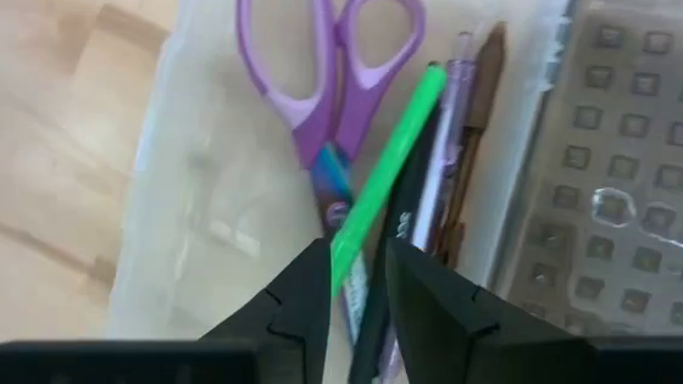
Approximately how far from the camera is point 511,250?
0.17 metres

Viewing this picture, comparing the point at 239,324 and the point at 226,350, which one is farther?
the point at 239,324

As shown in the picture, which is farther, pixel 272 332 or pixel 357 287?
pixel 357 287

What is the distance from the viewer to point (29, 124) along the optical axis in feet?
0.60

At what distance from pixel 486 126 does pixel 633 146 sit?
62 millimetres

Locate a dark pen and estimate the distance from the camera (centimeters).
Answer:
(406, 198), 16.4 centimeters

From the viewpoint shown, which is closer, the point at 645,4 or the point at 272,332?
the point at 272,332

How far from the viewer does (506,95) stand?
0.561 feet

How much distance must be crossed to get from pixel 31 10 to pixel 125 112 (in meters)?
0.07

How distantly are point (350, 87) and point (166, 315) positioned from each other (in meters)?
0.13

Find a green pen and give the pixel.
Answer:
(394, 151)

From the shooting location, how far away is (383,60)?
0.569 ft

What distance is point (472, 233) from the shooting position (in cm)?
17.4

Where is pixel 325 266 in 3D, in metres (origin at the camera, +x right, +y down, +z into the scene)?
(-0.004, 0.016, 0.087)

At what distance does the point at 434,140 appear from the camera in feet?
0.54

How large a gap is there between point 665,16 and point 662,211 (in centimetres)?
8.0

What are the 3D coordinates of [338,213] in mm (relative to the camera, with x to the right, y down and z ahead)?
(-1, 9, 167)

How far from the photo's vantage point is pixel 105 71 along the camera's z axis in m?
0.18

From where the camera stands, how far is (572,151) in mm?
171
